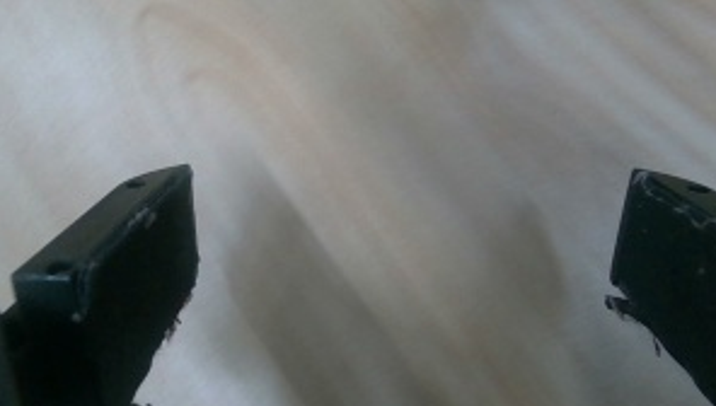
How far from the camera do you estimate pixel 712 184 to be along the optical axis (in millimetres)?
121

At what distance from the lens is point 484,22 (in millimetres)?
126

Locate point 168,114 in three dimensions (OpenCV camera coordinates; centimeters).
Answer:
(-4.6, -2.1, 12.4)

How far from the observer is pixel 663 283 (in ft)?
0.27

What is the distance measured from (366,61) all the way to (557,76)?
0.05 m

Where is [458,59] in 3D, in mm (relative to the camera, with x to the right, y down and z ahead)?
(24, -35, 125)

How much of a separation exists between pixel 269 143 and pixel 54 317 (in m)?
0.07

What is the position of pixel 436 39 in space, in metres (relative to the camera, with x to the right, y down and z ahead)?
(0.019, -0.040, 0.126)

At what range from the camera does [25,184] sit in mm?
123

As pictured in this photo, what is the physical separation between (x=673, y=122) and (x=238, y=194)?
0.338 ft

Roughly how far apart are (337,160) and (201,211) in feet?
0.11

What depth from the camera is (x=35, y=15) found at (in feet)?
0.42

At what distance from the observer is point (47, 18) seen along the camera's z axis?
0.420 feet

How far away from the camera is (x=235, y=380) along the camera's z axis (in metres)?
0.12

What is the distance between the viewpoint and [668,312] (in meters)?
0.08

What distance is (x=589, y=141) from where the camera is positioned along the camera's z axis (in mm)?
122

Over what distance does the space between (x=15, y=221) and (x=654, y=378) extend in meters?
0.15

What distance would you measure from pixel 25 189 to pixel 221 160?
0.05 metres
